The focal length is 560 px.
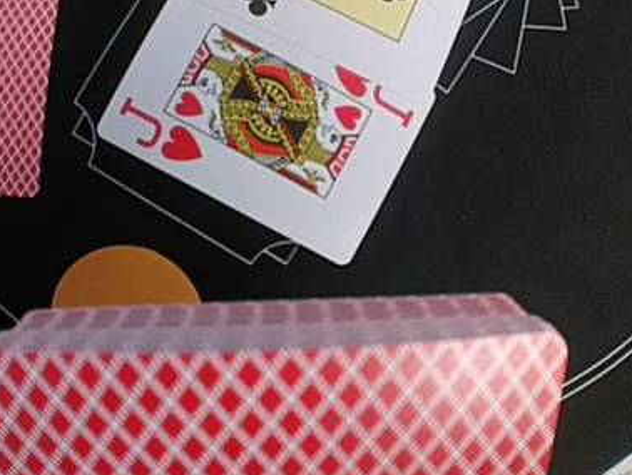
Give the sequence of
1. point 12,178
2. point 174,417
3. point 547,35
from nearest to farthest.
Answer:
point 174,417, point 12,178, point 547,35

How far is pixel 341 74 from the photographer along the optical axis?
0.554ft

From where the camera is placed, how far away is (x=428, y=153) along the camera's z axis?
0.577 feet

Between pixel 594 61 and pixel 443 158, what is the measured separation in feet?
0.235

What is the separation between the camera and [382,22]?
169 millimetres

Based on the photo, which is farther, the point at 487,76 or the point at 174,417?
the point at 487,76

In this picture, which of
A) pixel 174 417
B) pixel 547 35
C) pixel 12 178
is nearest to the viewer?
pixel 174 417

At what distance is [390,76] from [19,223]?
125 millimetres

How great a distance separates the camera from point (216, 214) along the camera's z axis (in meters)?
0.168

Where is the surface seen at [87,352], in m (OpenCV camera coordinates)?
(-0.022, 0.011, 0.050)

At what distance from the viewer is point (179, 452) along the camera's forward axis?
52 millimetres

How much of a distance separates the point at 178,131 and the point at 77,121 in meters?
0.032

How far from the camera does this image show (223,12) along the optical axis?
0.161 m

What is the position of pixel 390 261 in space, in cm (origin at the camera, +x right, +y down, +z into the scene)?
(2.4, 0.8, 17.8)

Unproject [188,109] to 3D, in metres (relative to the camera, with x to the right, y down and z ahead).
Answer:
(-0.038, -0.038, 0.163)

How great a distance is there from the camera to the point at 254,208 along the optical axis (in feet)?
0.557

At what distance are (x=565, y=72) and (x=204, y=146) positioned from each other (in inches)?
4.98

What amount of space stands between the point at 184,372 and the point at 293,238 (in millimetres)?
123

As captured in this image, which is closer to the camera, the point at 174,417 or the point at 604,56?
the point at 174,417

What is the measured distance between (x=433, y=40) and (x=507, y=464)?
0.146m

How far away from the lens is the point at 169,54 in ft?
0.526

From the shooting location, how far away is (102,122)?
15.9cm

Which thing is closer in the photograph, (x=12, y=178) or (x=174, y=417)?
(x=174, y=417)
